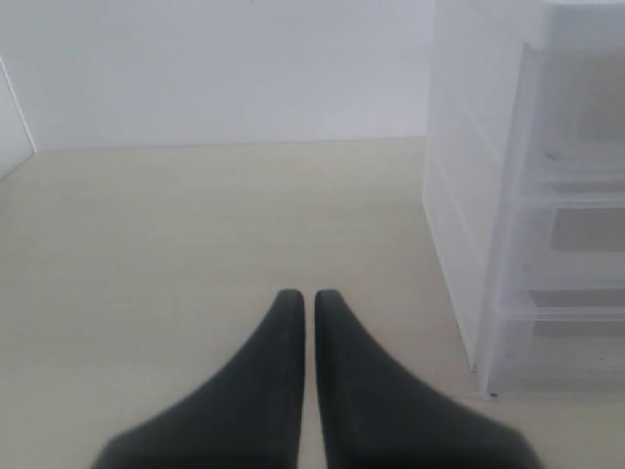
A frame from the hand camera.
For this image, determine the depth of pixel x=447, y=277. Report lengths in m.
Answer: 0.414 m
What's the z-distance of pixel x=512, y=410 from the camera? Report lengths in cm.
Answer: 31.0 cm
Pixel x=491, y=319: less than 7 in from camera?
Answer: No
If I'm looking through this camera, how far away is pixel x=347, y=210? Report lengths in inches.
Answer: 20.9 in
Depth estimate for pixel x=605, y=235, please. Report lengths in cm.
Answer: 27.1 cm
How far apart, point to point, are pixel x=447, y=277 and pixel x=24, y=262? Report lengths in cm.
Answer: 40.0 cm
